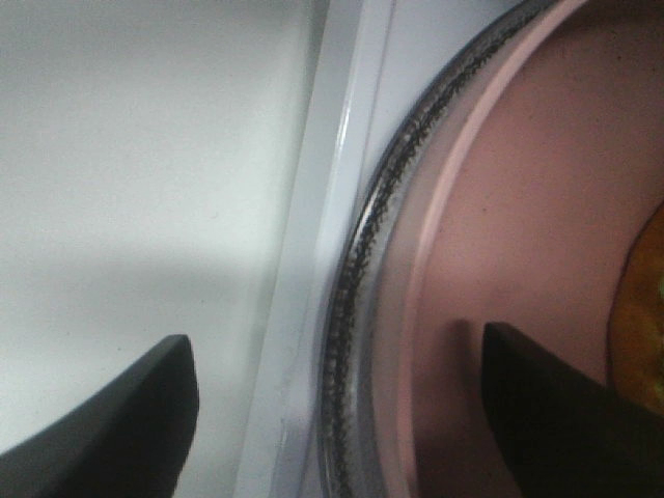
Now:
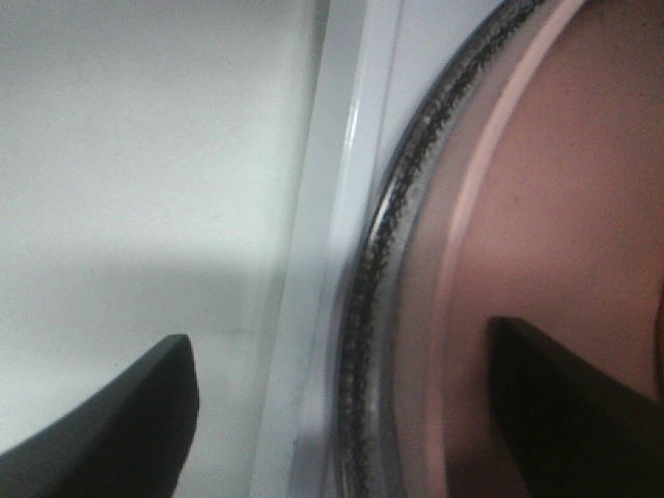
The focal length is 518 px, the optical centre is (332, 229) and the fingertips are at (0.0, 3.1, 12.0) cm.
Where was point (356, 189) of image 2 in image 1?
[344, 195]
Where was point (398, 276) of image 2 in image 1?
[378, 275]
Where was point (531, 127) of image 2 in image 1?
[497, 146]
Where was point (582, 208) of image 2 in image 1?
[545, 215]
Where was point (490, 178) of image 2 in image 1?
[458, 192]
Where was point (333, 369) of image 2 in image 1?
[319, 355]
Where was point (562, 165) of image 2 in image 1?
[527, 177]
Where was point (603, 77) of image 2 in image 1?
[562, 103]
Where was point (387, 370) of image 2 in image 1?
[366, 357]
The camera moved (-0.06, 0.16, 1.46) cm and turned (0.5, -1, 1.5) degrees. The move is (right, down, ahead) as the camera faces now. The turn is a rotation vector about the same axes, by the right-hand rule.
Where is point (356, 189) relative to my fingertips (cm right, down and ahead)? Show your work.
In image 1: (344, 195)
Lens distortion: small
With the camera's turn undone = (344, 195) rotated by (-0.5, 1, -1.5) degrees = (352, 199)
Shift in y = 199 - 189 = 10 px
Pixels from centre = 199 - 229 = -30 px
Depth = (focal length * move down - pixels from centre * move ahead) / shift = (518 * 0.16 - (-30) * 1.46) / 10 = (82.88 - (-43.8)) / 10 = 126.68 / 10 = 12.7 cm
Right of the camera = (x - centre x) * depth / focal length = (356 - 332) * 12.7 / 518 = 0.6 cm
Down from the camera = (y - centre y) * depth / focal length = (189 - 229) * 12.7 / 518 = -1.0 cm
From the fingertips = (right, down, depth) - fingertips = (0.6, -1.0, 12.7) - (0.0, 3.1, 12.0) = (0.6, -4.1, 0.7) cm
Would the fingertips close on that exact spot? no
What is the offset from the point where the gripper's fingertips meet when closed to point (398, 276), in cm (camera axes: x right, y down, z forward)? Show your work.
In image 1: (378, 275)
Lens distortion: small
With the camera's turn undone = (378, 275) rotated by (-0.5, 1, -1.5) degrees = (388, 278)
Shift in x = 388 - 398 = -10 px
Pixels from centre = 388 - 332 = 56 px
Depth = (focal length * move right - pixels from centre * move ahead) / shift = (518 * (-0.06) - 56 * 1.46) / (-10) = (-31.08 - 81.76) / (-10) = -112.84 / (-10) = 11.3 cm
Right of the camera = (x - centre x) * depth / focal length = (398 - 332) * 11.3 / 518 = 1.4 cm
Down from the camera = (y - centre y) * depth / focal length = (276 - 229) * 11.3 / 518 = 1.0 cm
From the fingertips = (right, down, depth) - fingertips = (1.4, 1.0, 11.3) - (0.0, 3.1, 12.0) = (1.4, -2.1, -0.7) cm
Would the fingertips close on that exact spot? no
